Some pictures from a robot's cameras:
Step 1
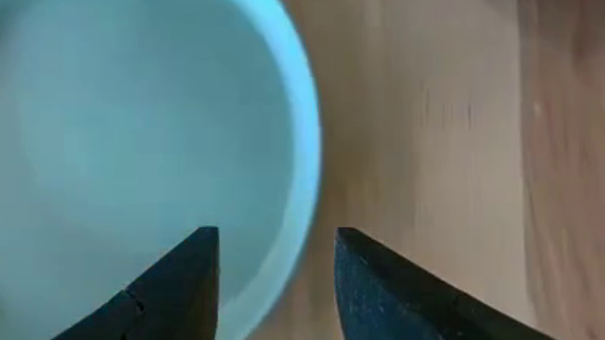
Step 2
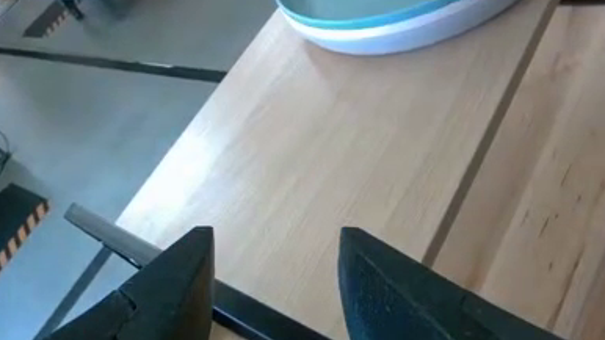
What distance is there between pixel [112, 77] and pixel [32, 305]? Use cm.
~144.3 cm
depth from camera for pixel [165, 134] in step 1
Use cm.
~19.7 cm
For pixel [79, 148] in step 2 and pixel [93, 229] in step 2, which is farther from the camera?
pixel [79, 148] in step 2
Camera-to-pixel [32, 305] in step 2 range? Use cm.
~190.1 cm
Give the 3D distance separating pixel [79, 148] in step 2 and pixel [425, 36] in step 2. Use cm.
~252.3 cm
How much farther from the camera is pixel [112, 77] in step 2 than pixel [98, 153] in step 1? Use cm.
264.6 cm
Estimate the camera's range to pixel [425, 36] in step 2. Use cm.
~30.3 cm
